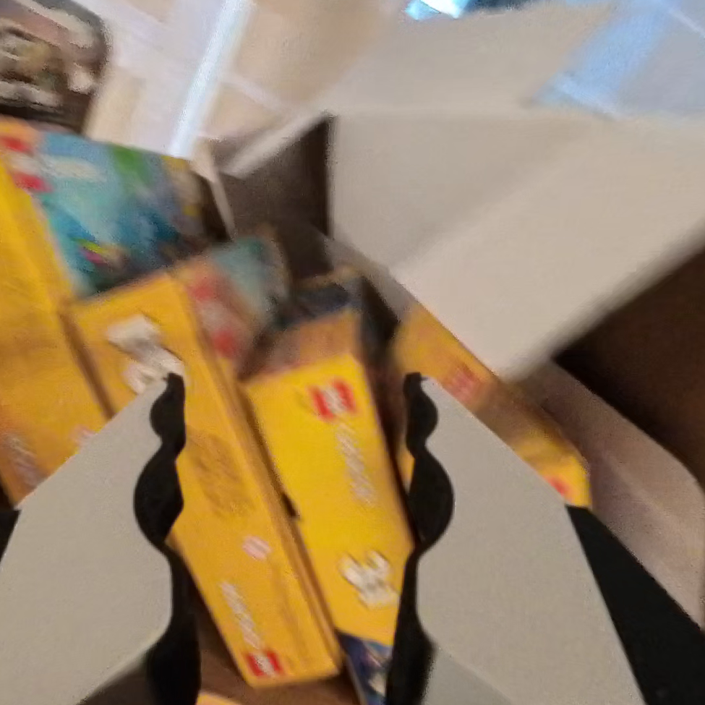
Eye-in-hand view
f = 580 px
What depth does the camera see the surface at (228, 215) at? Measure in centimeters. ~51.8 cm
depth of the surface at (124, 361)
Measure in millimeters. ~215 mm
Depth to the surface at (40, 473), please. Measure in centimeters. ~23.0 cm
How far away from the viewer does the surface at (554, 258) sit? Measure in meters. ~0.181 m
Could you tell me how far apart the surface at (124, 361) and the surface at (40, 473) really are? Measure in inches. ~2.6 in
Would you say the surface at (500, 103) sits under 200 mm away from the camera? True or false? False
